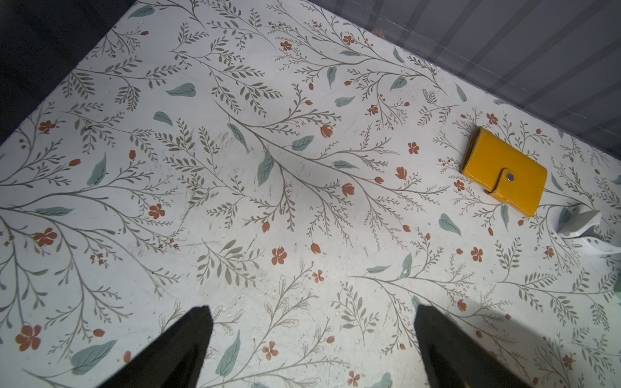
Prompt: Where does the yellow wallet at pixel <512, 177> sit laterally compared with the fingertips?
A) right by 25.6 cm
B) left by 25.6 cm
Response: A)

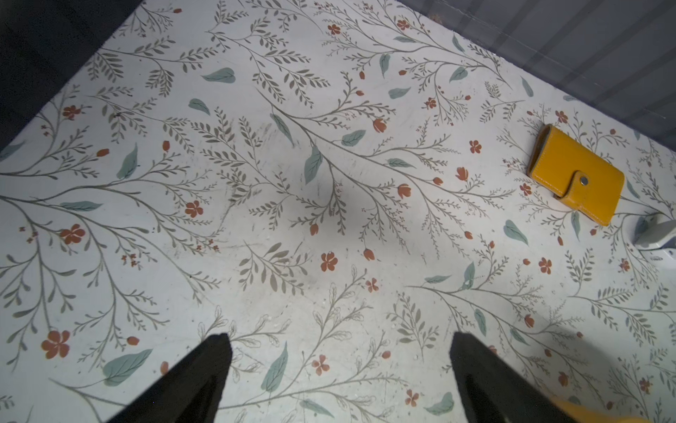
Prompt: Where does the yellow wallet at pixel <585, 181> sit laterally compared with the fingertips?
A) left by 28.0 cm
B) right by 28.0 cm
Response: B)

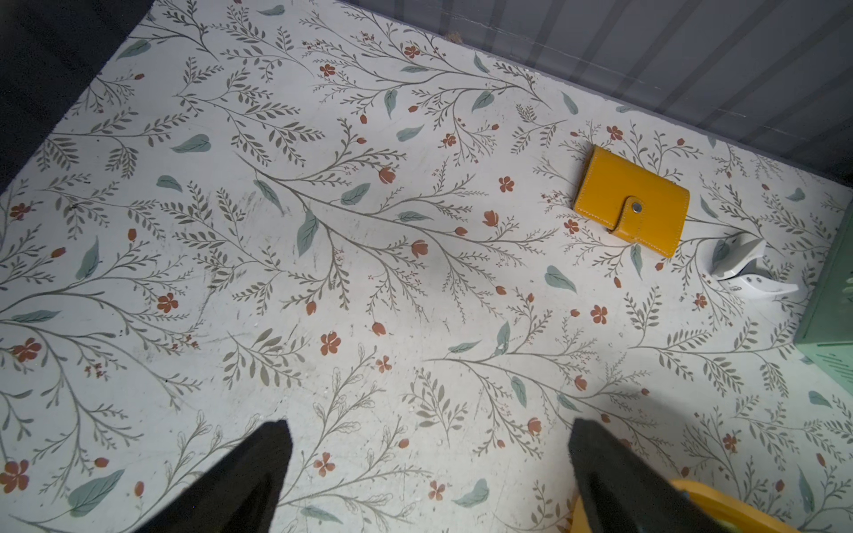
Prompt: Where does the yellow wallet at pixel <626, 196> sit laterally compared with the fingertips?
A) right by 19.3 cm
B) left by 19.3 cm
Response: A)

